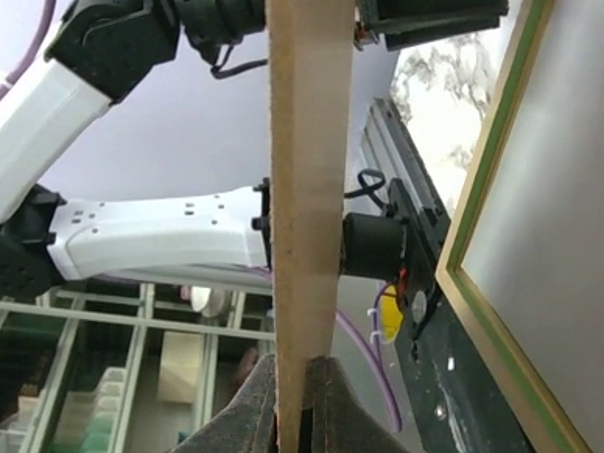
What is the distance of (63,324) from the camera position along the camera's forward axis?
2.954m

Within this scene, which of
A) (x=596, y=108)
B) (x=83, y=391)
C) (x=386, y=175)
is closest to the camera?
(x=596, y=108)

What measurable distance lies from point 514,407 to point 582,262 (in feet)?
0.324

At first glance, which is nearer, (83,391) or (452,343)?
(452,343)

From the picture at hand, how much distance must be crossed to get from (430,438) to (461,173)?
0.221 meters

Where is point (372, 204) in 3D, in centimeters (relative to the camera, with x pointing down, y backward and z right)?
(-2.4, -70.8, 8.2)

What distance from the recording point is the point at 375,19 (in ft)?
1.211

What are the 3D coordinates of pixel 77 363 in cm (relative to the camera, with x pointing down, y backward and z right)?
(66.3, -293.8, -108.5)

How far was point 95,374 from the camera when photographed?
294.2cm

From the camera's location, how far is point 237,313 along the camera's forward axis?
9.694ft

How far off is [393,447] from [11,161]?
474 millimetres

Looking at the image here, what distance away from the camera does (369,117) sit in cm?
84.3

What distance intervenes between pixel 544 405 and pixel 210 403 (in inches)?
102.28

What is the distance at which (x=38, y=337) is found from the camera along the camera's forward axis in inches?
115.52

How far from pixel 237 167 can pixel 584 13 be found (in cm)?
58.2

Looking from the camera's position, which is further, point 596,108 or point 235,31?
point 235,31

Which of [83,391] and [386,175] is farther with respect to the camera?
[83,391]

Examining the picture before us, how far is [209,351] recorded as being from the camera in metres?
2.948

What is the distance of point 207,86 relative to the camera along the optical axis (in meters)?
0.817

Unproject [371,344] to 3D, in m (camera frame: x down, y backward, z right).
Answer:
(0.133, -0.677, 0.078)

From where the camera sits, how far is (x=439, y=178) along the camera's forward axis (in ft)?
1.836

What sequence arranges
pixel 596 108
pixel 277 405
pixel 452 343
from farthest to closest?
1. pixel 452 343
2. pixel 596 108
3. pixel 277 405

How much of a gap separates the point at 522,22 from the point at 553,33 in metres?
0.024
